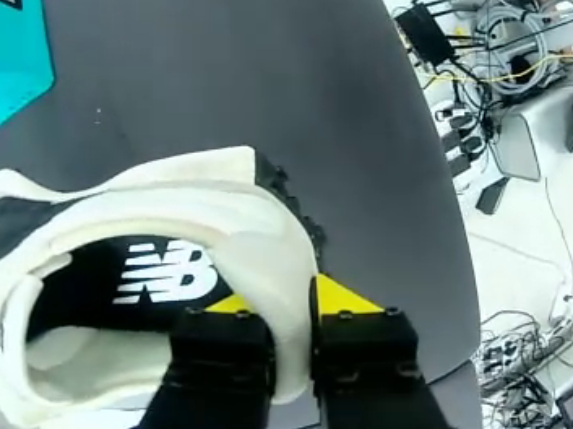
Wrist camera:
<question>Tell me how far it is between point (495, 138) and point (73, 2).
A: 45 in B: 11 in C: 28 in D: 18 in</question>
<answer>A</answer>
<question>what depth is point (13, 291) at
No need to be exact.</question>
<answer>3 in.</answer>
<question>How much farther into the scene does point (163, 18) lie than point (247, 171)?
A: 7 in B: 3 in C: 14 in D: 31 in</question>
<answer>A</answer>
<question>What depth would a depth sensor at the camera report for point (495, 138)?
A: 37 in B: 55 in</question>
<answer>A</answer>
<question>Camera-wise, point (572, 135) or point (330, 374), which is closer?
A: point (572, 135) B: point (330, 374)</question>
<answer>B</answer>
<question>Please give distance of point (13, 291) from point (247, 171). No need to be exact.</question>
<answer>4 in.</answer>
